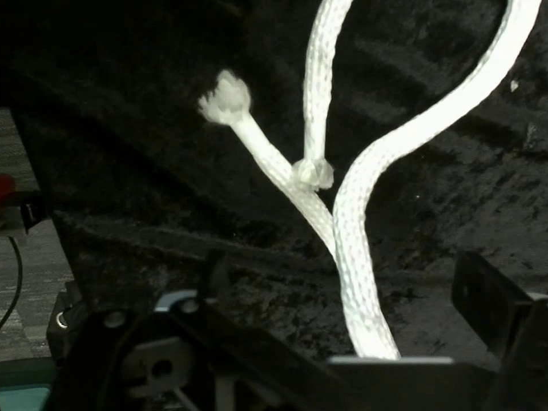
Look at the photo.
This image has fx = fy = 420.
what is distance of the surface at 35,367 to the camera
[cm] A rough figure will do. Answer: Depth: 127 centimetres.
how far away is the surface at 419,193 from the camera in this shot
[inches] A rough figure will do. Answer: Estimated at 9 inches.
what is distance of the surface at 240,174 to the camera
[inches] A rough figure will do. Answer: Approximately 9 inches.
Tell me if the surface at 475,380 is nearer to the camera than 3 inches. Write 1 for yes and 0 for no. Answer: 0
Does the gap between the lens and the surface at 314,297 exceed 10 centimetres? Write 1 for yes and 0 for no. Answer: 1
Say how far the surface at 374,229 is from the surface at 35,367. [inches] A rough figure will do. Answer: My estimate is 55 inches.
